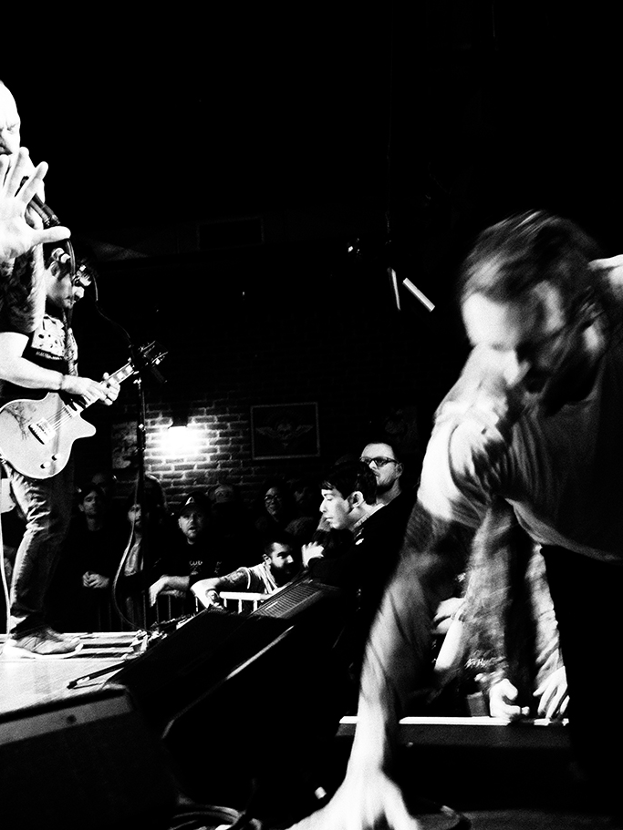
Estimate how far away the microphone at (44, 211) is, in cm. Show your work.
Edge pixels: (34, 195), (60, 225)
Real span across the line of sight ≈ 12.2 cm
Span in pixels = √((60 - 34)² + (225 - 195)²) = 40 px
Focal length ≈ 830 px
Depth = focal length × real span / span in pixels = 830 × 12.2 / 40 = 253.2 cm
